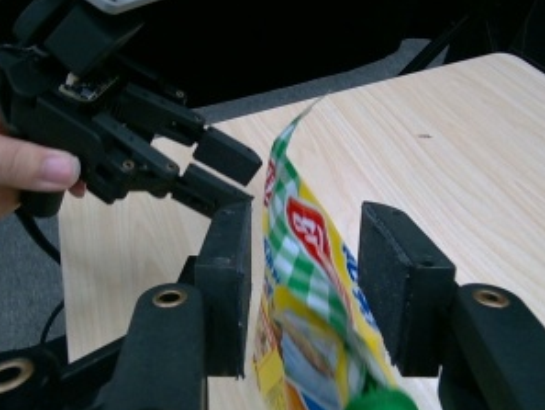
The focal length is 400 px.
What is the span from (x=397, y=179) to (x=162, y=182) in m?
0.26

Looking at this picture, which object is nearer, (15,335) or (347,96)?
(347,96)

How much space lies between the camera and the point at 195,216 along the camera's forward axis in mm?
366

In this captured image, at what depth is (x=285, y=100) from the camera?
1.38 metres

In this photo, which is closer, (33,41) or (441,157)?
(33,41)

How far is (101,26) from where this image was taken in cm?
17.2

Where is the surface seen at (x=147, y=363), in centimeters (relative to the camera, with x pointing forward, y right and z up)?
(5.5, -1.7, -2.2)

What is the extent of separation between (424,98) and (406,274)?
456mm

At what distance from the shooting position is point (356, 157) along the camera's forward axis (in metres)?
0.41

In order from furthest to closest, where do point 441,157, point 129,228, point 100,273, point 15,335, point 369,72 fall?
point 369,72 > point 15,335 > point 441,157 > point 129,228 > point 100,273

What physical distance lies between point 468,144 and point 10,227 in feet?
3.96

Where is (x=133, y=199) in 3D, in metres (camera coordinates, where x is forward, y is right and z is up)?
(0.381, -0.133, 0.005)

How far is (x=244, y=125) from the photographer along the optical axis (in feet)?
1.48

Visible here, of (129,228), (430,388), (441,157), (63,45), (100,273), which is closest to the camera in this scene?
(63,45)

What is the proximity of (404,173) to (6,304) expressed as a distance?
103.1 centimetres

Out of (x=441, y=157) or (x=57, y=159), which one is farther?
(x=441, y=157)

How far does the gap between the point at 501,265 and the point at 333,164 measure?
17.6cm

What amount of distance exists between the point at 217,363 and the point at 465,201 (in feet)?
1.16

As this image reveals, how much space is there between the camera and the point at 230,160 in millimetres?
247

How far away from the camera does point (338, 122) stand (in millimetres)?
451

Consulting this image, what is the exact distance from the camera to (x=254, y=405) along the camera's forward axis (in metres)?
0.26

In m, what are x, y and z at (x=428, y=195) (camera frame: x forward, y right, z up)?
(0.377, 0.148, 0.009)

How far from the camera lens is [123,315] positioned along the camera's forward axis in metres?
0.30
